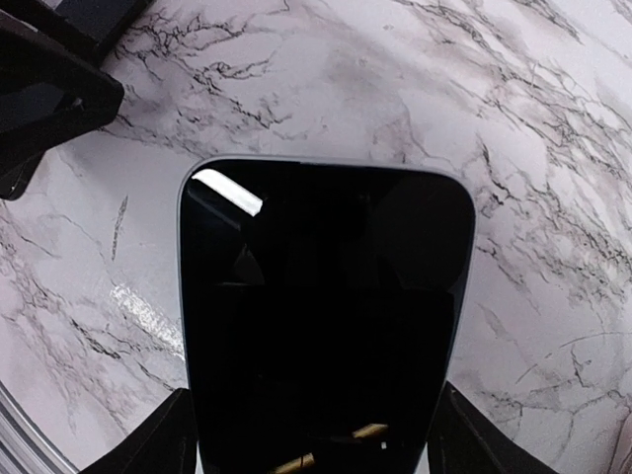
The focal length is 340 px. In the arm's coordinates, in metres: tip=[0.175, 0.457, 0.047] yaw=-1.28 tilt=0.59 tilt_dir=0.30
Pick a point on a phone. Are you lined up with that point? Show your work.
Phone: pixel (325, 296)
Where the gripper would land: (311, 406)
Offset right in the image ≈ 0.004 m
Offset up in the image ≈ 0.034 m
Image right, in the arm's axes = (cos(yaw), sin(yaw)) = (cos(-1.28), sin(-1.28)) = (0.287, -0.958)
Image up, in the arm's axes = (-sin(yaw), cos(yaw)) = (0.958, 0.287)
Move = offset right · image right + offset up · image up = 0.004 · (0.287, -0.958) + 0.034 · (0.958, 0.287) = (0.034, 0.006) m
Goal = tip + move = (0.175, 0.457) + (0.034, 0.006) = (0.209, 0.463) m
Length of the move = √(0.034² + 0.006²) = 0.035 m
Lined up (within 0.02 m)? 0.035 ≥ 0.02, so no
